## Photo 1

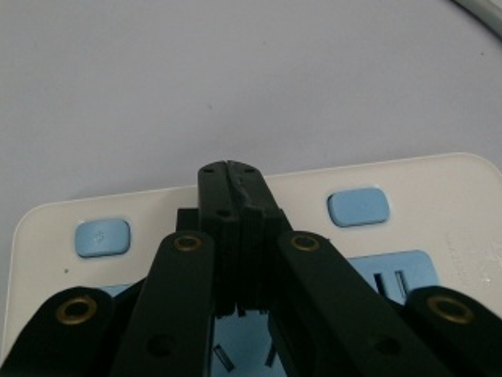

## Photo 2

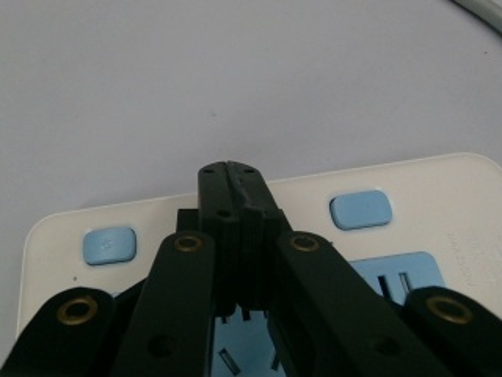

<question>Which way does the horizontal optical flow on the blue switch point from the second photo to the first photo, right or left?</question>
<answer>left</answer>
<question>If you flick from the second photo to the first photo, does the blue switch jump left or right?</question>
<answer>left</answer>
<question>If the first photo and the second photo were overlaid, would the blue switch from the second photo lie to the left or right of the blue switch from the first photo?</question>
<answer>right</answer>
